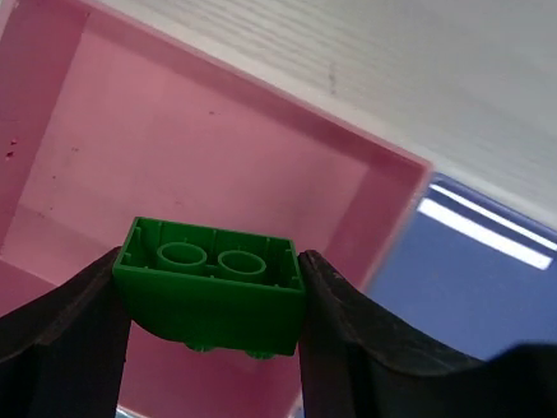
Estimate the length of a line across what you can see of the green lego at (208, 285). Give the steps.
True size ≈ 3.4 cm
Opposite edges: (199, 351), (217, 230)
Size in the image = √((217 − 199)² + (351 − 230)²) = 122 px
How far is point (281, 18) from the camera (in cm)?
24.5
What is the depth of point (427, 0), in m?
0.242
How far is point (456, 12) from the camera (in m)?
0.243
